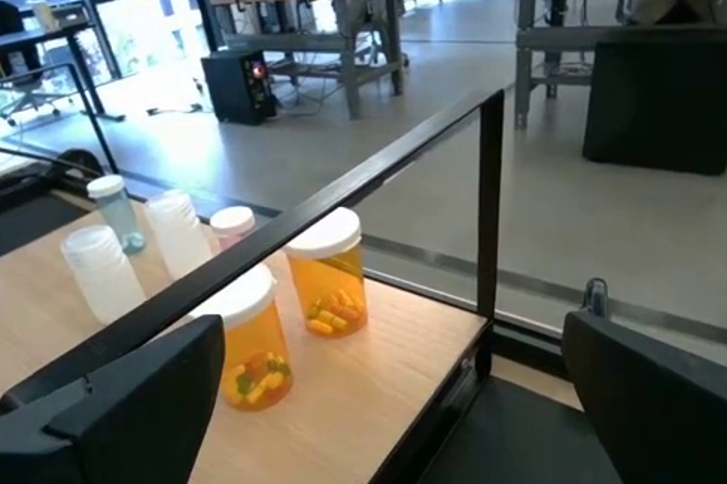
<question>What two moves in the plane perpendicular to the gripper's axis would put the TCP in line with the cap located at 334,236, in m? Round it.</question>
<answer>left 0.02, then down 0.02</answer>
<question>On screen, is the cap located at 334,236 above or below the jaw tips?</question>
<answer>above</answer>
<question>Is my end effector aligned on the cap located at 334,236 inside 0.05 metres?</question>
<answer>yes</answer>
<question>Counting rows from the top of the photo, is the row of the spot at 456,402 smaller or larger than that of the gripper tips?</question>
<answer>larger</answer>
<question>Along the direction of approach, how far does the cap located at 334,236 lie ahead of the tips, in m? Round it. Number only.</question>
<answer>0.15</answer>
